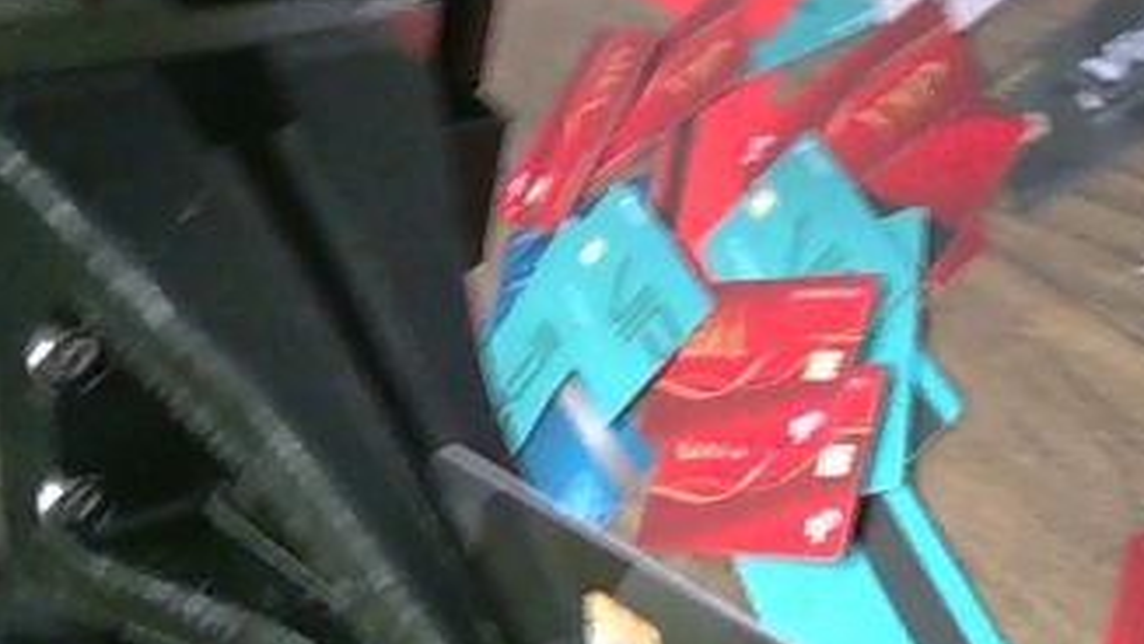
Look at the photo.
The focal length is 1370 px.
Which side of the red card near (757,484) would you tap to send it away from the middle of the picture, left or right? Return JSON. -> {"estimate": "left"}
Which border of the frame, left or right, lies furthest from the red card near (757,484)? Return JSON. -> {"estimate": "left"}
